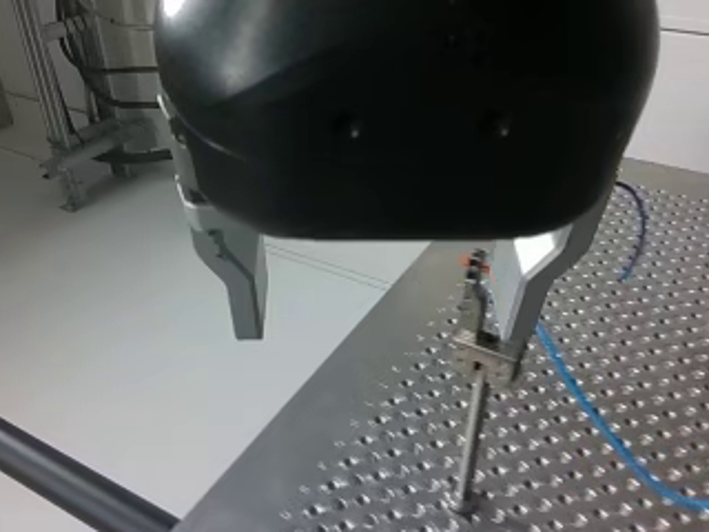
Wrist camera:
Straight-line distance, the surface at (681, 251) to the surface at (258, 400)? -> 98.9 centimetres
Compute the depth of the small clip @ (479, 353) in camera coordinates. -> 31.8 centimetres
What's the distance between the small clip @ (479, 353) and the surface at (32, 189)? -> 219.0 centimetres
How far from the camera would you say the surface at (94, 433) is? -> 134.6 centimetres
